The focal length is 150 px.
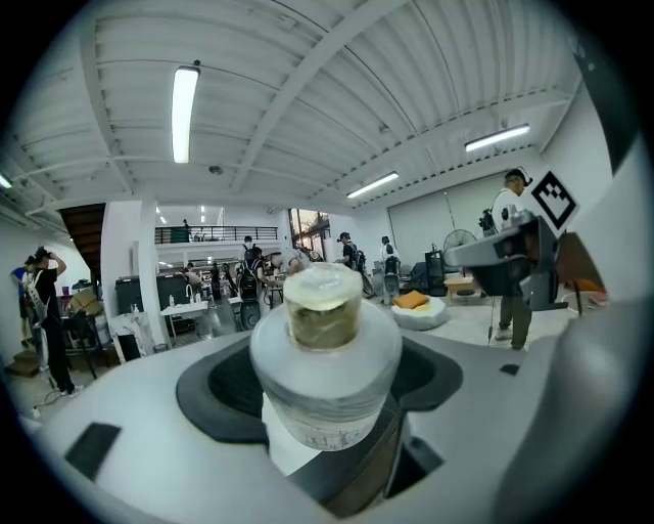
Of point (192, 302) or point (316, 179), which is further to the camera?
point (316, 179)

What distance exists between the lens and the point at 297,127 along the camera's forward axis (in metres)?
1.55

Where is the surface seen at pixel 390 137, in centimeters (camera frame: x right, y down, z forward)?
(98.3, -180.4, 186.1)

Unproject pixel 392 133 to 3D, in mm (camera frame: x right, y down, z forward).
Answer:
(982, -1808, 1772)

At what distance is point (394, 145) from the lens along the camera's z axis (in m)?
2.05

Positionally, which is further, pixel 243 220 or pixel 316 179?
pixel 243 220

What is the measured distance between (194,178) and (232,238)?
195.00 inches

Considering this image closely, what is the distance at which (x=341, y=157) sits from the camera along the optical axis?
2.28 metres

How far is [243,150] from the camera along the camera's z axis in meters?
1.74

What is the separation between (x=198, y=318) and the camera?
6.714 ft

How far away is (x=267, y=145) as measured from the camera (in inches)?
69.35

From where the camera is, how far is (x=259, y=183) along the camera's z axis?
267.3 centimetres

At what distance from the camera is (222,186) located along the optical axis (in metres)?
2.37

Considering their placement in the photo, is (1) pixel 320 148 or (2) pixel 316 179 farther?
(2) pixel 316 179

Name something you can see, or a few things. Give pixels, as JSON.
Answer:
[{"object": "bottle", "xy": [325, 359]}]

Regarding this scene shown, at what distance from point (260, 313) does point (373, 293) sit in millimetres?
3126

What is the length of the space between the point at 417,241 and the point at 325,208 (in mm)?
2767

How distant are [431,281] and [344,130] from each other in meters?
3.49
